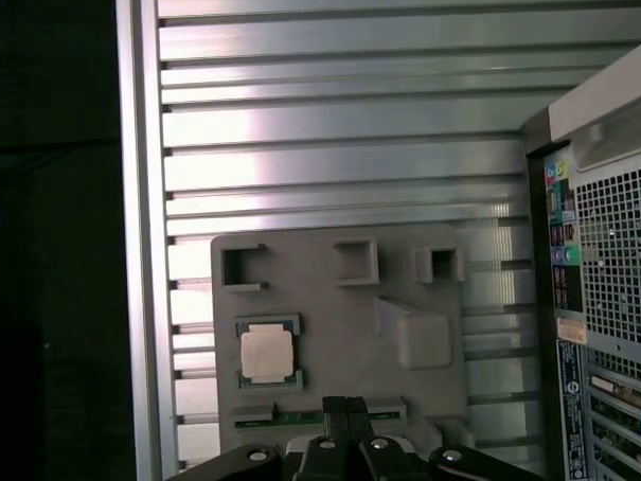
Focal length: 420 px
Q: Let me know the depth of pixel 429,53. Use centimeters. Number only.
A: 38.9
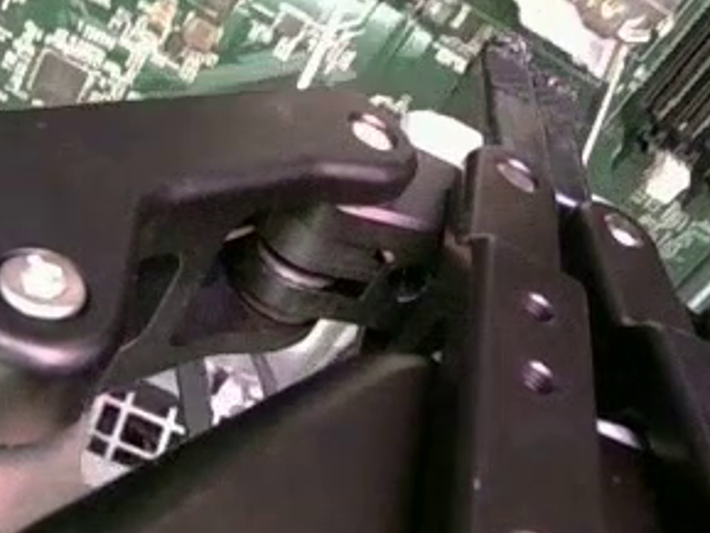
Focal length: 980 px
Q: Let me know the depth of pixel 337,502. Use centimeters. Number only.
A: 7.2
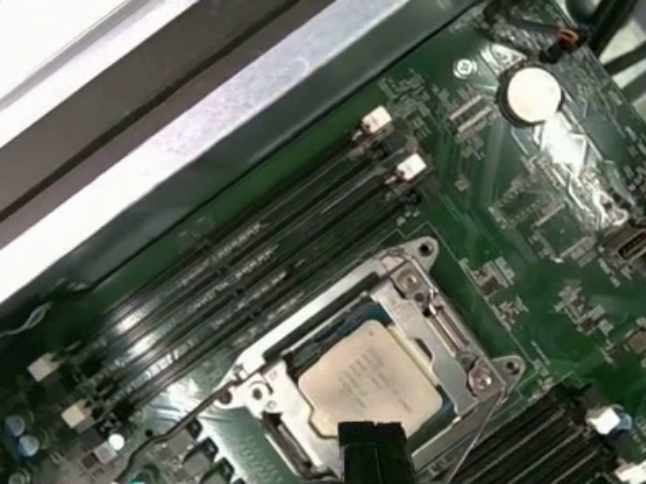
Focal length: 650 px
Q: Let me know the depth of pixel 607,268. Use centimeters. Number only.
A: 24.7
